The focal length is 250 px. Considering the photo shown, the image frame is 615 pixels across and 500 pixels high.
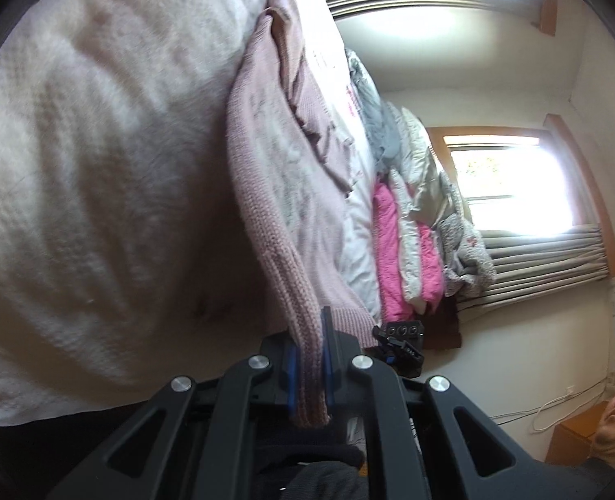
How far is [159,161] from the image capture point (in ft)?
0.39

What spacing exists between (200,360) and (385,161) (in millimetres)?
1246

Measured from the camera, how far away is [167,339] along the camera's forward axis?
0.16 meters

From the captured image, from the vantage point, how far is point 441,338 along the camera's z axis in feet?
3.96

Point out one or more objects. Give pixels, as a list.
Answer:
- white quilted bed cover (84,170)
- small pink knitted cardigan (275,182)

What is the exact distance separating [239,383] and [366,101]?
147.8 cm

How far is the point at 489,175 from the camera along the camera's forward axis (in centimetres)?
161.0

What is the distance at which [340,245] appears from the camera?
50.1cm

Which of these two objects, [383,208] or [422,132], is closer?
[383,208]

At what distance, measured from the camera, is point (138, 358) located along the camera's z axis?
131 millimetres

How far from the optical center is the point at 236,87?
150mm

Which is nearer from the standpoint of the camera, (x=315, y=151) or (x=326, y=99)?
(x=315, y=151)

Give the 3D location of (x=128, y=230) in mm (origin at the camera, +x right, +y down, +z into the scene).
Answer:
(-98, -11, 111)

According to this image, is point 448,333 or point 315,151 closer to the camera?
point 315,151

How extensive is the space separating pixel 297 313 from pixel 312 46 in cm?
63.9

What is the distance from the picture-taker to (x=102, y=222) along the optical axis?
0.309ft

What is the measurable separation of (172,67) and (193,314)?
0.593ft

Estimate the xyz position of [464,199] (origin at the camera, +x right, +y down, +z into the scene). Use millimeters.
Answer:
(1169, -387, 1581)
